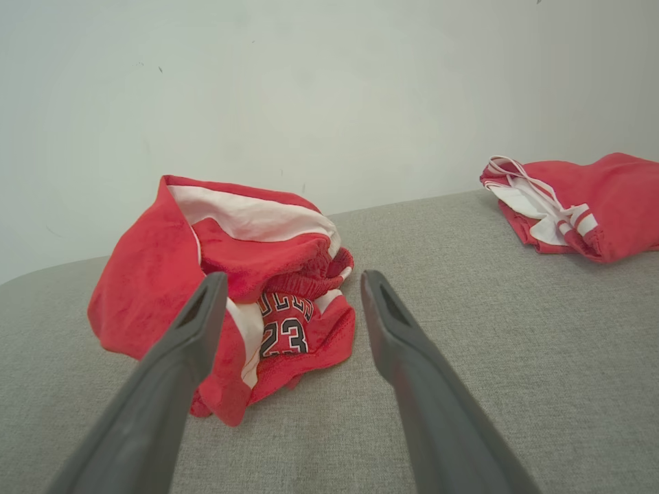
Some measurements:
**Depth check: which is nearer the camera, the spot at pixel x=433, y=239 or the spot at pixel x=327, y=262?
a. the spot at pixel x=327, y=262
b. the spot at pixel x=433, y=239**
a

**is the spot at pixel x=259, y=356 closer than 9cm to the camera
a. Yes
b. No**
b

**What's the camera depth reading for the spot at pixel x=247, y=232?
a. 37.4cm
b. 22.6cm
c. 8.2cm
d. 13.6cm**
b

